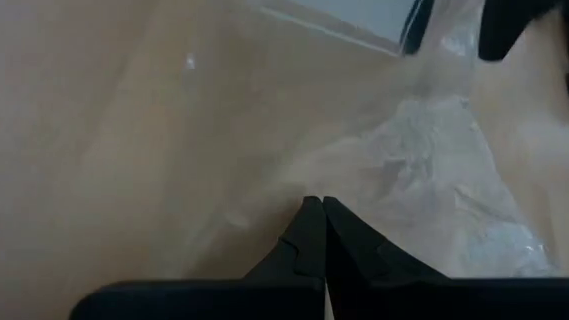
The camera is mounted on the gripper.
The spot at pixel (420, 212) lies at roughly 13.1 centimeters from the camera.
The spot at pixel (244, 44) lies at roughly 12.1 centimeters from the camera.
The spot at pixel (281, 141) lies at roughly 11.6 centimeters from the camera.
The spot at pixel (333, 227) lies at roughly 8.4 centimeters from the camera.
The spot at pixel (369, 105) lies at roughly 13.7 centimeters from the camera.
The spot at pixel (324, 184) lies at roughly 11.8 centimeters from the camera.
